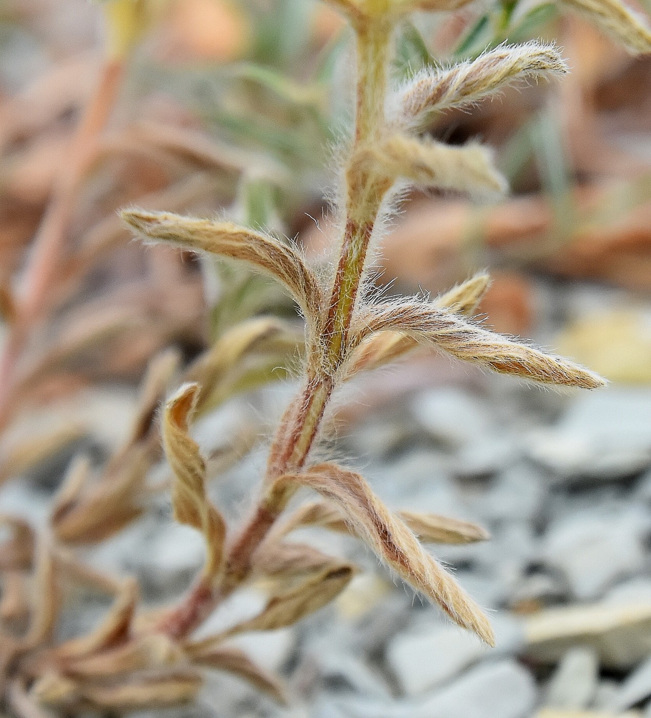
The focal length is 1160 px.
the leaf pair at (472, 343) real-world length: 1.4 centimetres.
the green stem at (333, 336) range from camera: 6.5 centimetres.
